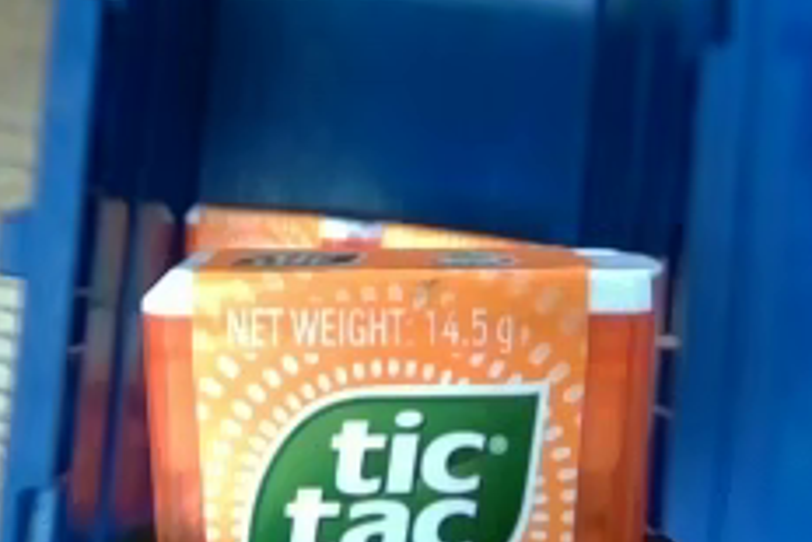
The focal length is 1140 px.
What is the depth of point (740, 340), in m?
0.15
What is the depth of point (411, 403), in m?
0.08
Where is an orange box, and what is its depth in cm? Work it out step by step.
Location: (397, 389)
Endpoints: (159, 529), (642, 529)
Size in the image = 642 − 159 = 483 px
Physical size ≈ 3.5 cm
Depth = focal length × physical size / size in the image = 1140 × 3.5 / 483 = 8.3 cm
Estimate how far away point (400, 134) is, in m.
0.23
